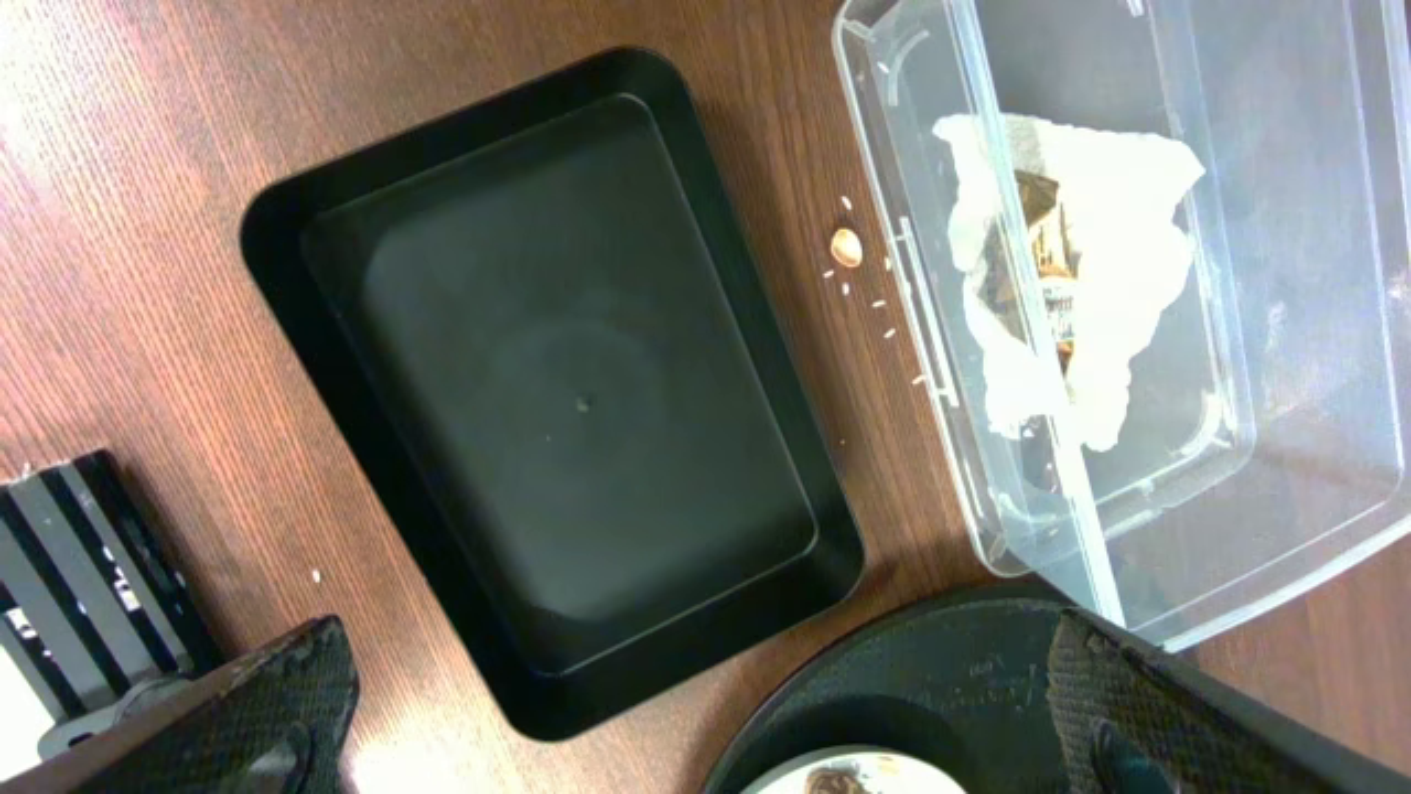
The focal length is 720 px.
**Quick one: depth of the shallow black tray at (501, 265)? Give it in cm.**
32.8 cm

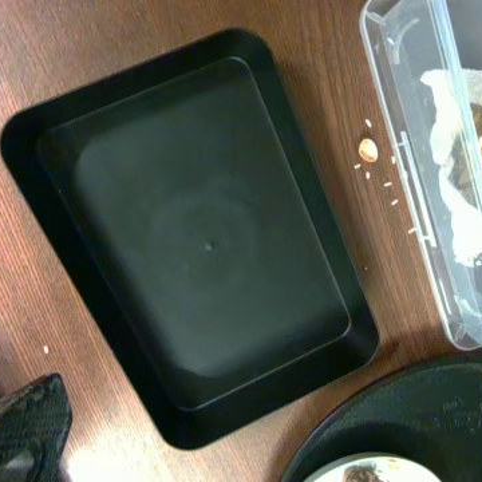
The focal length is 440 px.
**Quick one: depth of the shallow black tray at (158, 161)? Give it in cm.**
32.8 cm

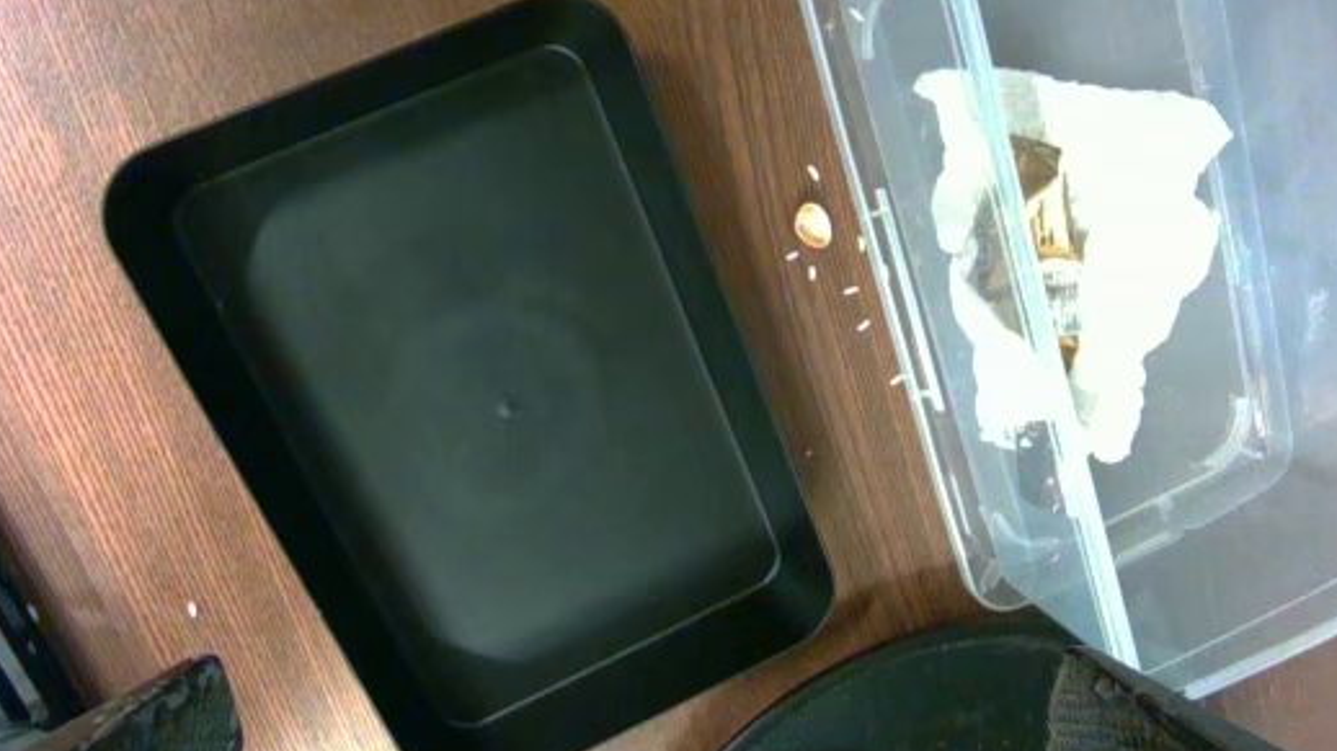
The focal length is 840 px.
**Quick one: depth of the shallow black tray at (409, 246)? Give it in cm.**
32.9 cm

